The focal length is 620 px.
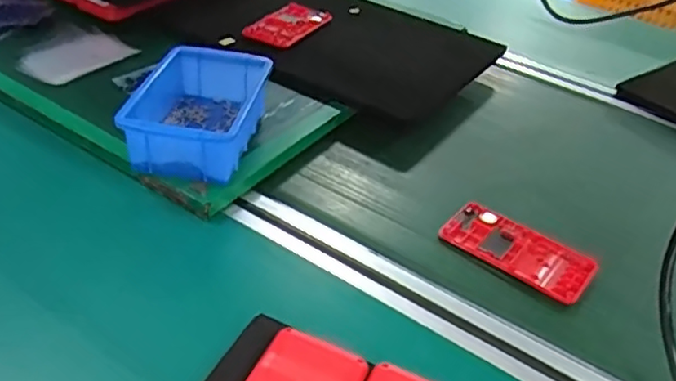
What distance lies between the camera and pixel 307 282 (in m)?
0.514

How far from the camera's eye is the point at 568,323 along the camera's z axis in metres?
0.477

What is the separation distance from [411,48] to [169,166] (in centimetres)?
37.1

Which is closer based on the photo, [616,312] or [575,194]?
[616,312]

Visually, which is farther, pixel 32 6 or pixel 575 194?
pixel 32 6

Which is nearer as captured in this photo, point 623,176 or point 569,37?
point 623,176

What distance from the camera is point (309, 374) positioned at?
0.376m

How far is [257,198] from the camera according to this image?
0.542m

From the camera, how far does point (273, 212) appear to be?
0.534 metres

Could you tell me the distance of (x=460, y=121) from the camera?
2.226ft

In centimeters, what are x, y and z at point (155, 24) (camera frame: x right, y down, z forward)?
(-23.2, -21.1, 79.2)

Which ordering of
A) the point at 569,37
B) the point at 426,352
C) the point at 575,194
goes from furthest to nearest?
the point at 569,37 → the point at 575,194 → the point at 426,352

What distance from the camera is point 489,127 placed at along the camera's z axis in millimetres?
676

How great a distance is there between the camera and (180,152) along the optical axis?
0.511 metres

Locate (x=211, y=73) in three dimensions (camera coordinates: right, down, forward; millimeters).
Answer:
(-125, -116, 616)

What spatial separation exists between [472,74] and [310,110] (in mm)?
222

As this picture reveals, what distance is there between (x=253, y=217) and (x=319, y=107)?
165mm

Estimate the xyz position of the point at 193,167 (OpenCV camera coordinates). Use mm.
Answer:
(-120, -19, 518)

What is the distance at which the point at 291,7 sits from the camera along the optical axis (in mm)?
809

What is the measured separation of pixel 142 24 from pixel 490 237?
507 mm

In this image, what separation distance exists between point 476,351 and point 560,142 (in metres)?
0.304

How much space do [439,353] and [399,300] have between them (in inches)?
2.01

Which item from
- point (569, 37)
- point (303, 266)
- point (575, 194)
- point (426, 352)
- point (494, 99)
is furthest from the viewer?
point (569, 37)
